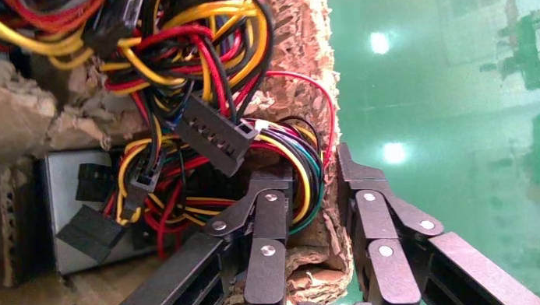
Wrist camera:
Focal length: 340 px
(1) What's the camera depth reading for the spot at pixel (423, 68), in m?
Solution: 1.94 m.
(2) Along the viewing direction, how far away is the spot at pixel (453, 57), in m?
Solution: 2.20 m.
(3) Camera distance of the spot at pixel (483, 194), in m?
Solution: 2.24 m.
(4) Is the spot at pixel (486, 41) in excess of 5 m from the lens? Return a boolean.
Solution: False
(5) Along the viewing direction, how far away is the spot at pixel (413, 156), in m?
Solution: 1.79 m.
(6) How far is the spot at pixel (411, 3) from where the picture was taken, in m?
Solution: 1.94 m.
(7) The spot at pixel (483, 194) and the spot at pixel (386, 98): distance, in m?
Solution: 1.18 m.
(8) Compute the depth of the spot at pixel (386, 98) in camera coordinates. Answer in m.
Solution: 1.70 m.
